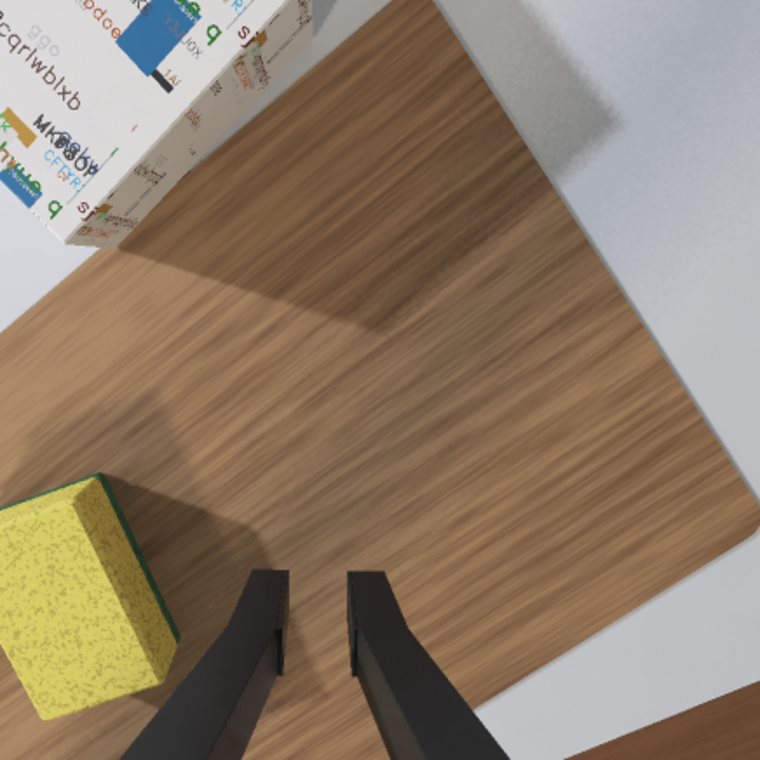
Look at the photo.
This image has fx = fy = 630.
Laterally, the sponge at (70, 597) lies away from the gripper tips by 100 millimeters left.
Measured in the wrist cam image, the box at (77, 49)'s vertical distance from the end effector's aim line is 133 millimeters up.
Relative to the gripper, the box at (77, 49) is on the left.
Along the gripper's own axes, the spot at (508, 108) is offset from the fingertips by 72 millimeters right, 129 millimeters up and 139 millimeters forward.
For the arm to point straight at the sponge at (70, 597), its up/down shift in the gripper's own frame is 59 millimeters down.
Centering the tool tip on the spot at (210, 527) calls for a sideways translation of 49 millimeters left.
